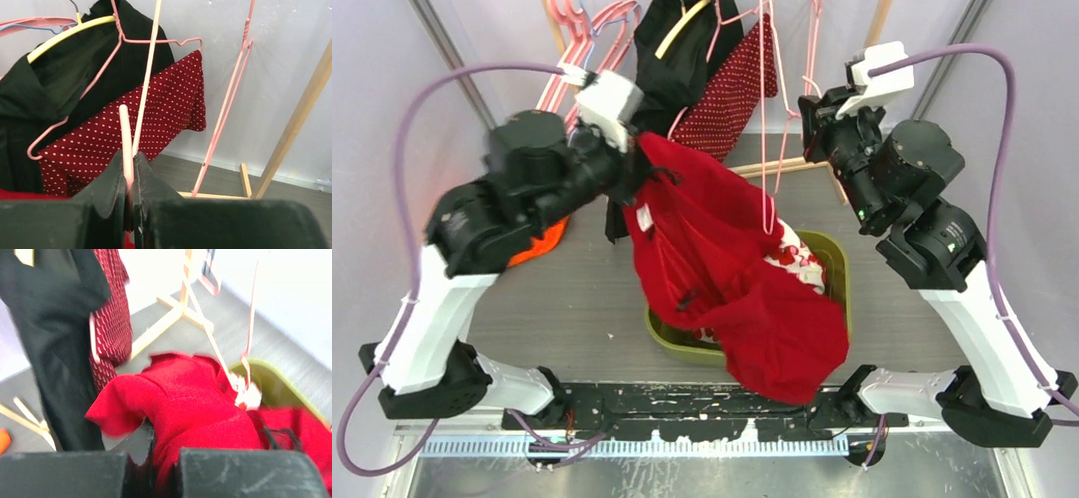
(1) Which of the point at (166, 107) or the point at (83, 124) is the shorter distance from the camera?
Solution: I'd say the point at (83, 124).
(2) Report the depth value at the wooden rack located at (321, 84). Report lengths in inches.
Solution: 17.6 inches.
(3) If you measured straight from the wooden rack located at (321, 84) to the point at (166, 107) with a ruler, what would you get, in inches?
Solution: Looks like 10.4 inches.
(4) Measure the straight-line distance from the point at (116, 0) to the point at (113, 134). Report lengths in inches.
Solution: I'd say 8.3 inches.
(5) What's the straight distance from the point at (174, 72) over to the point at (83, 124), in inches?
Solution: About 8.3 inches, straight-line.
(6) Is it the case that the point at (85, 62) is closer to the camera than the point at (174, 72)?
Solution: yes
